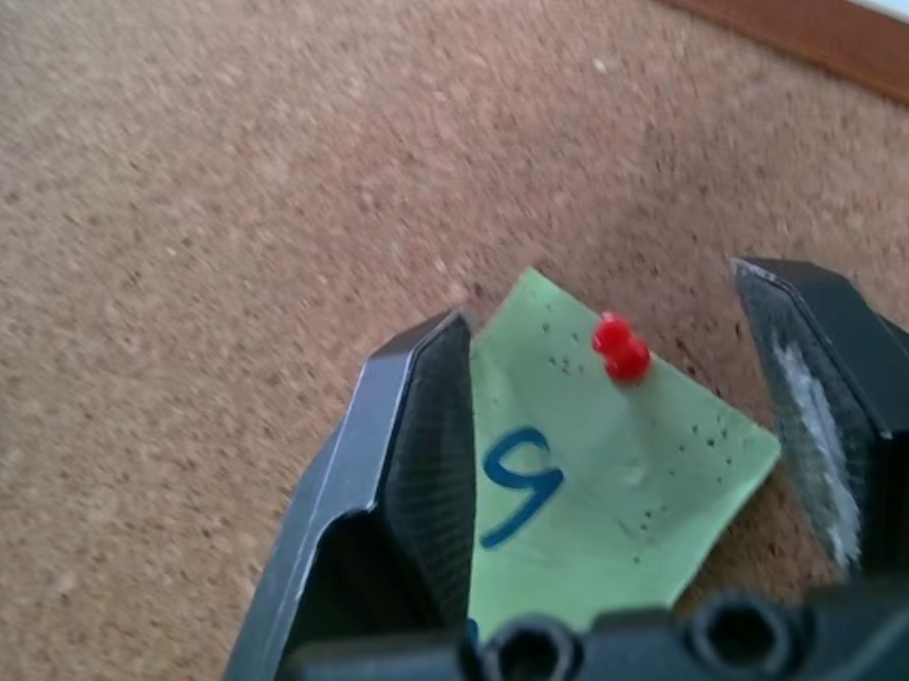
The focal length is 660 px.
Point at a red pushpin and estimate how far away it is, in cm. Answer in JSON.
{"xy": [620, 348], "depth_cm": 11.4}
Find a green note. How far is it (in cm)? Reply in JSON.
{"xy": [616, 464], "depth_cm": 11.5}
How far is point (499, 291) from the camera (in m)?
0.131
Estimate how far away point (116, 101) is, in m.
0.165
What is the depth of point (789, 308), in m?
0.083
